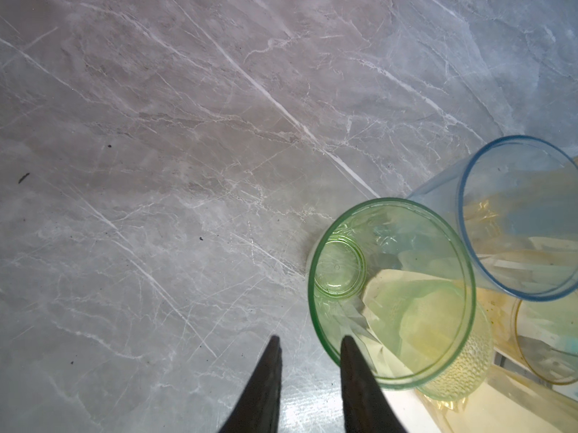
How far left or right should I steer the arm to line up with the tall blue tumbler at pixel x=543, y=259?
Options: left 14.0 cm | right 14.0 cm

right 14.0 cm

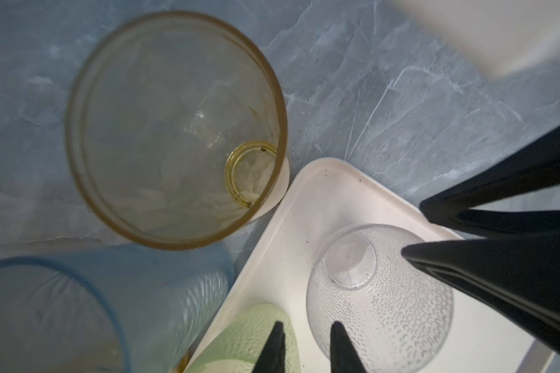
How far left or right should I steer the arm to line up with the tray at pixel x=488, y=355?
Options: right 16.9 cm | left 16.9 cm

right 16.9 cm

